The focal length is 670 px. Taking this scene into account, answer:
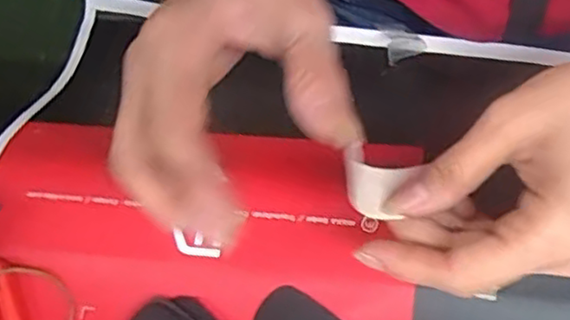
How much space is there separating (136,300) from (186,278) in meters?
0.026

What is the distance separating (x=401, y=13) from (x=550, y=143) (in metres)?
0.242

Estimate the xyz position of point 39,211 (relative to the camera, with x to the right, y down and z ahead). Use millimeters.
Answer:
(-123, 27, 360)

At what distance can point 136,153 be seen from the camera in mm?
254

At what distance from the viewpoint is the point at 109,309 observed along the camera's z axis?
0.338 meters

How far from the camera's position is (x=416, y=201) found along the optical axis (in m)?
0.263

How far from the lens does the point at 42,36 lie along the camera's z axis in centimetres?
135.7

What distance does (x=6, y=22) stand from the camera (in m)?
1.377

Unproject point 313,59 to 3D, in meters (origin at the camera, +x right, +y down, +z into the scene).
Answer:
(0.011, -0.037, 0.248)

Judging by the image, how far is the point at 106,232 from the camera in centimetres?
35.4

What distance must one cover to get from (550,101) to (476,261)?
6.7cm

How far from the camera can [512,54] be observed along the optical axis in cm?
42.3

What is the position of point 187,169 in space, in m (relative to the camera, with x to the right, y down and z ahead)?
(-0.033, 0.004, 0.238)

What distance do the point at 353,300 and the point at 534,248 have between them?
0.118m

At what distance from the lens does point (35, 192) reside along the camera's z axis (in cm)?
36.3

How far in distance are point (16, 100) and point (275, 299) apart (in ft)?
3.646

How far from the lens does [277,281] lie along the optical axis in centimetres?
33.0
